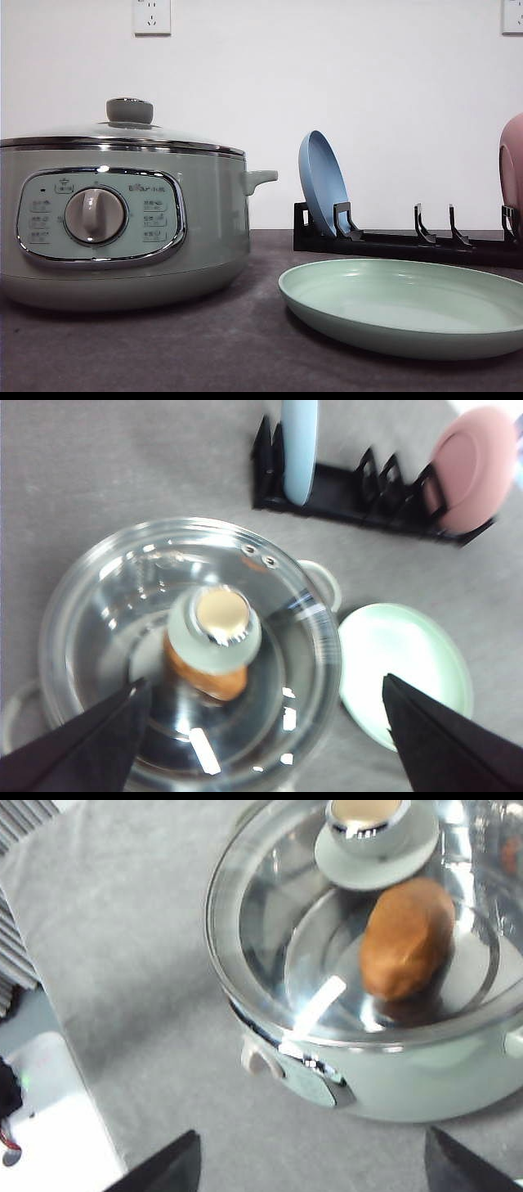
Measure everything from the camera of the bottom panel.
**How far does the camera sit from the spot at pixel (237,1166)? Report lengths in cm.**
40.7

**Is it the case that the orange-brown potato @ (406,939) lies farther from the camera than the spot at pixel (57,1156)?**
no

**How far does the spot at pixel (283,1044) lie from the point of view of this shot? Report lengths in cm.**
30.8

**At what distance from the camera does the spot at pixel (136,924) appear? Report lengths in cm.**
58.6

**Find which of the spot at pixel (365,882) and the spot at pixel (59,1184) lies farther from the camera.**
spot at pixel (59,1184)

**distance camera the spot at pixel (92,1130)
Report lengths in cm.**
47.0

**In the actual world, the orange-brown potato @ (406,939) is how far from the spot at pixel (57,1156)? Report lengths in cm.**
34.6

